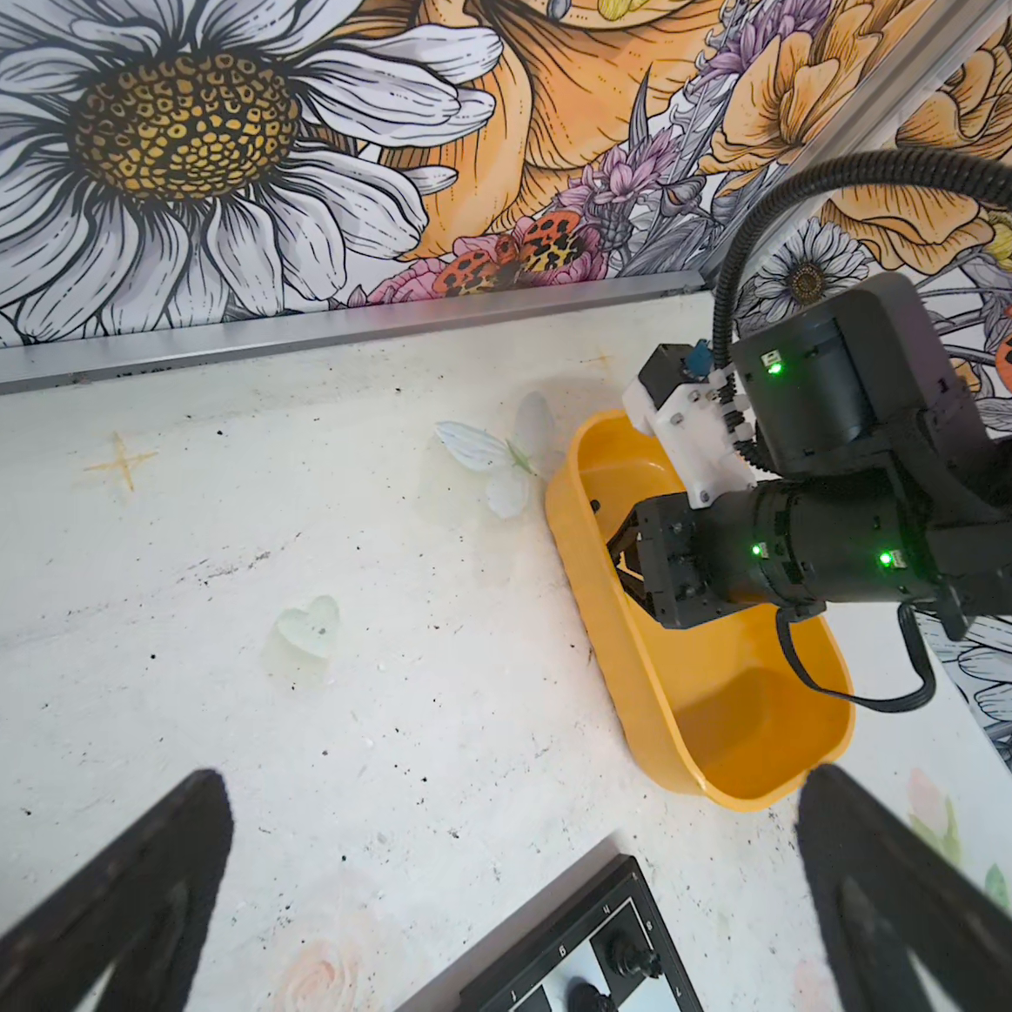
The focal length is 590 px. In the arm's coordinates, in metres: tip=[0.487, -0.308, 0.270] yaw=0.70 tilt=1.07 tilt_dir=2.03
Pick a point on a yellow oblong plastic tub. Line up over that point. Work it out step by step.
Yellow oblong plastic tub: pixel (727, 731)
Where the gripper would land: (307, 848)
Gap right in the image: about 0.276 m
Gap up in the image: about 0.067 m
Image right, in the arm's axes = (cos(yaw), sin(yaw)) = (cos(0.70), sin(0.70)) = (0.765, 0.644)
Image up, in the arm's axes = (-sin(yaw), cos(yaw)) = (-0.644, 0.765)
Move = gap right * image right + gap up * image up = 0.276 * (0.765, 0.644) + 0.067 * (-0.644, 0.765) = (0.168, 0.229) m
New position = tip + move = (0.487, -0.308) + (0.168, 0.229) = (0.655, -0.079) m
Distance to move = sqrt(0.168^2 + 0.229^2) = 0.284 m
Lined up before moving (within 0.02 m)? 0.284 >= 0.02, so no
